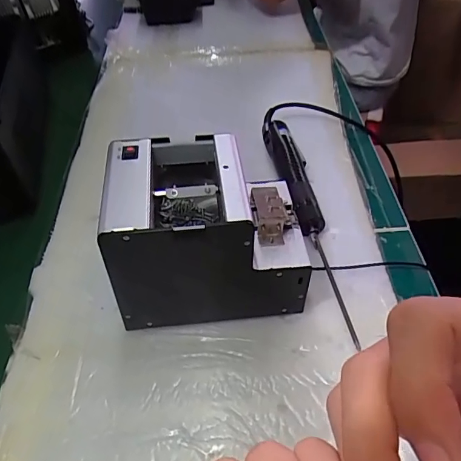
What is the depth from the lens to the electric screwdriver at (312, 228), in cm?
53.5
